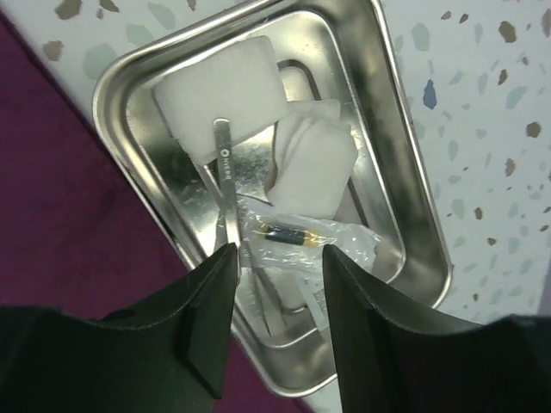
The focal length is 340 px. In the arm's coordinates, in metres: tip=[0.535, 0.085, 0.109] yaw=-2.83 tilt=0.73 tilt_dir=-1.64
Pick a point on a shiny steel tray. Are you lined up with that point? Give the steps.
Shiny steel tray: pixel (331, 43)
Spot straight below the gripper: (239, 212)
Gap right in the image ~ 0.062 m
Gap up in the image ~ 0.110 m
Image right, in the arm's axes = (cos(yaw), sin(yaw)) = (cos(-2.83), sin(-2.83)) = (-0.952, -0.307)
Image up, in the arm's axes = (-sin(yaw), cos(yaw)) = (0.307, -0.952)
Move = gap right * image right + gap up * image up = 0.062 * (-0.952, -0.307) + 0.110 * (0.307, -0.952) = (-0.025, -0.124) m
New position = tip + move = (0.535, 0.085) + (-0.025, -0.124) = (0.510, -0.039) m
Length of the move = sqrt((-0.025)**2 + (-0.124)**2) = 0.126 m
Lined up (within 0.02 m)? 0.126 >= 0.02, so no
